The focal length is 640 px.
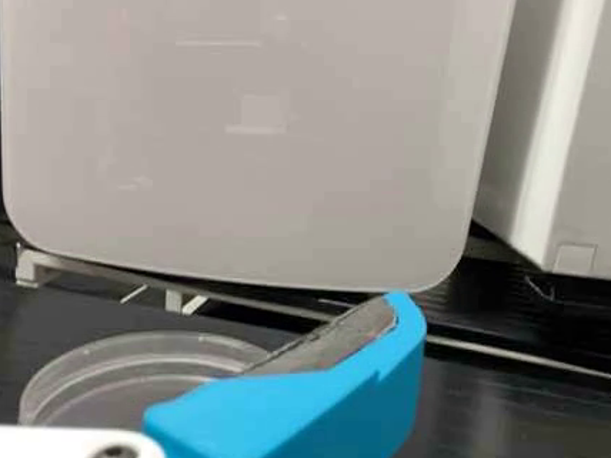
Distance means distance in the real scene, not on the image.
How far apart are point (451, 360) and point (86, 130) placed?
25.9 cm

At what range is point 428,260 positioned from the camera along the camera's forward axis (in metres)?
0.376

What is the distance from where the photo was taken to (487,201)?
1.432ft

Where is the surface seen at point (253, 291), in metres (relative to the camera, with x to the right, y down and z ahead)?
(-0.032, 0.039, 0.400)

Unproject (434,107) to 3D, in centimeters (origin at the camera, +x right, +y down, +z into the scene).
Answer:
(7.0, -6.6, 35.1)

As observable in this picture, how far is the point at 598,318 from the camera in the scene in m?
0.341

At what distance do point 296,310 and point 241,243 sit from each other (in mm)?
53

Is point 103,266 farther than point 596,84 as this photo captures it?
Yes

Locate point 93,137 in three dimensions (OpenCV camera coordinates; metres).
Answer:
(-0.126, -0.055, 0.387)

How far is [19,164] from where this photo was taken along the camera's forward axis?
396 mm

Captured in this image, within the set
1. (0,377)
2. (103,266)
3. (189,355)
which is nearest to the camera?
(189,355)

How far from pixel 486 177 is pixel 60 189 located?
27.9 cm

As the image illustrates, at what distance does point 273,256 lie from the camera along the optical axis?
387 millimetres

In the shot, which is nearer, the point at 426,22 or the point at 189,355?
the point at 189,355

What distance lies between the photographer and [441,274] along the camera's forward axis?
1.241 ft

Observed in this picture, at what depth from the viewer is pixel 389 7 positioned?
0.342 m

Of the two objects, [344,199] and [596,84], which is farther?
[344,199]

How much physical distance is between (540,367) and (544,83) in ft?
0.535

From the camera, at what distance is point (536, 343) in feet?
1.235

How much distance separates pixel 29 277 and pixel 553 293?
0.342 m

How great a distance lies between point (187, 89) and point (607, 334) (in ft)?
0.912

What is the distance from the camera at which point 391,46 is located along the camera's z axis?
1.137 feet

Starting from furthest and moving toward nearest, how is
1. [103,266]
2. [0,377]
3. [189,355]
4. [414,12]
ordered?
1. [103,266]
2. [414,12]
3. [0,377]
4. [189,355]
